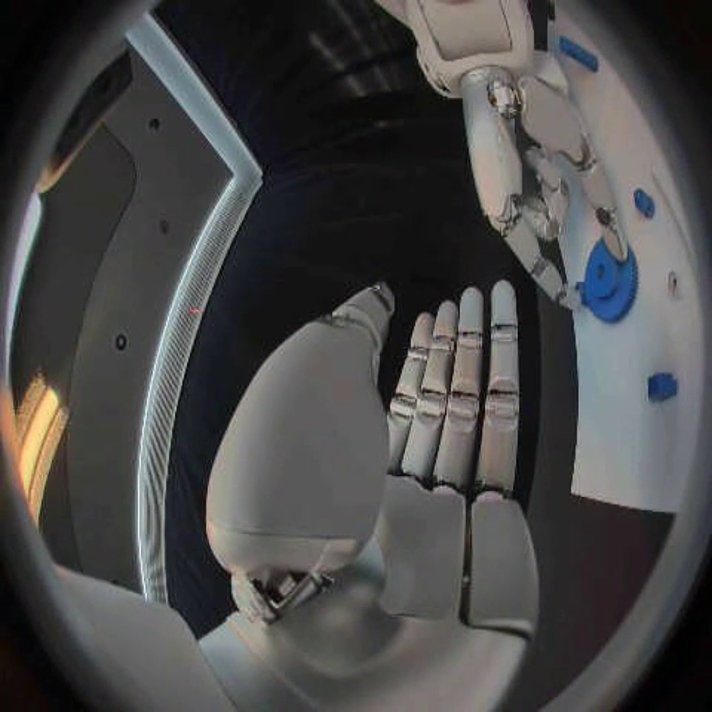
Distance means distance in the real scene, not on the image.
Input: how far apart the point at (270, 140) and the point at (272, 232)
Output: approx. 746 mm
Input: How distant is the point at (423, 171) from the point at (220, 168)?
Output: approx. 1506 mm
Input: Answer this for the image: the point at (249, 195) closer to the camera than the point at (270, 140)?
Output: no
Input: Guess how far the point at (220, 168) is from the lens.
Output: approx. 1082 mm
Input: How far away does the point at (287, 242) sit from the point where this was shot?
Output: approx. 888 mm
Input: Work out how far the point at (251, 232) is from the camera's viewpoint.
Output: approx. 1078 mm
Input: Determine the additional camera distance of the point at (272, 232) over the point at (423, 171).
Output: approx. 252 mm
